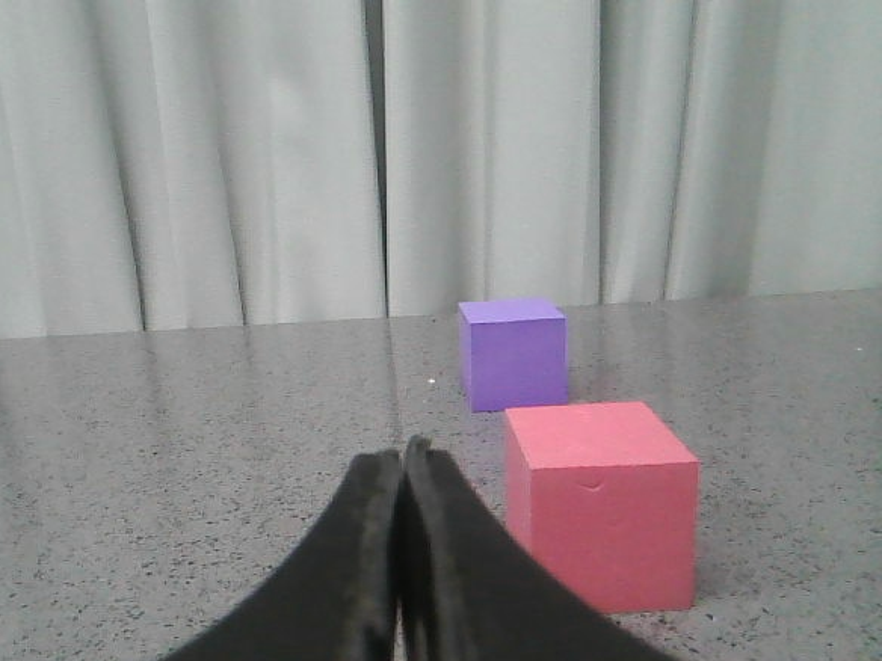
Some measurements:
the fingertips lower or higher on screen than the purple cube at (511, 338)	lower
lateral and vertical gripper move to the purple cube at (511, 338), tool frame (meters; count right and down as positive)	(0.075, 0.095)
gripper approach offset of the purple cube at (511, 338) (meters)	0.335
